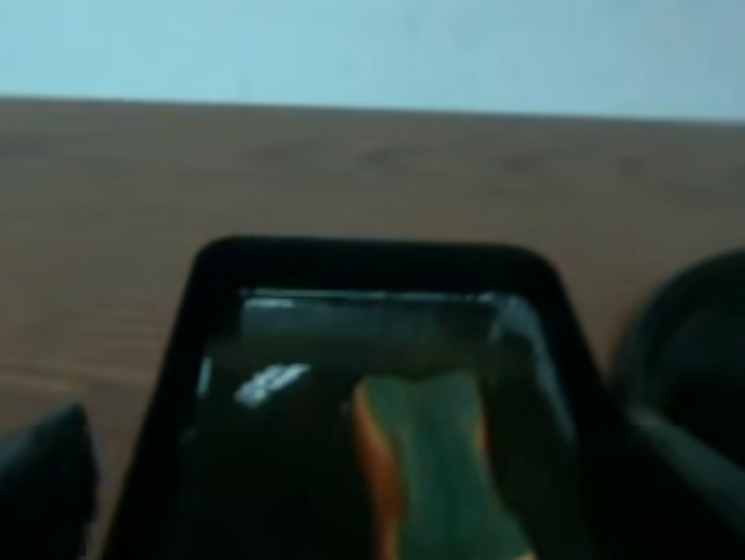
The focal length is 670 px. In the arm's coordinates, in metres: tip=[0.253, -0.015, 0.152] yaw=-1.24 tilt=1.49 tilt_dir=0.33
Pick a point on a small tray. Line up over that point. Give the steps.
Small tray: at (368, 258)
Going straight down, the gripper lands: below the image
Offset right in the image ≈ 0.015 m
Offset up in the image ≈ 0.229 m
Image right, in the arm's axes = (cos(yaw), sin(yaw)) = (cos(-1.24), sin(-1.24)) = (0.325, -0.946)
Image up, in the arm's axes = (-sin(yaw), cos(yaw)) = (0.946, 0.325)
Move = offset right × image right + offset up × image up = 0.015 × (0.325, -0.946) + 0.229 × (0.946, 0.325) = (0.222, 0.060) m
Target = tip + move = (0.253, -0.015) + (0.222, 0.060) = (0.475, 0.045) m
Length of the move = √(0.222² + 0.060²) = 0.230 m
Already lined up (within 0.02 m)? 0.230 ≥ 0.02, so no
